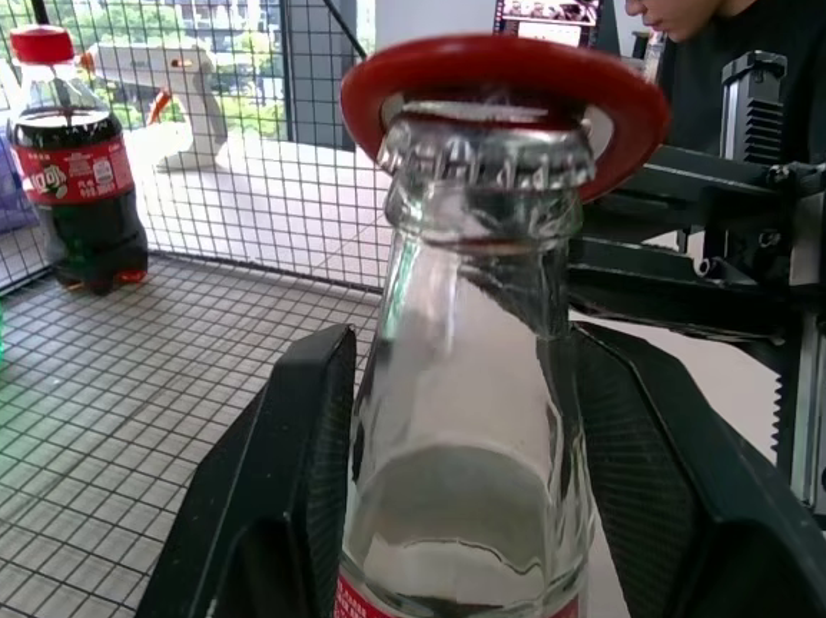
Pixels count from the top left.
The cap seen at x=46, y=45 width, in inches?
0.8
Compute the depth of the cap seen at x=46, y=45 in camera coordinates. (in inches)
12.1
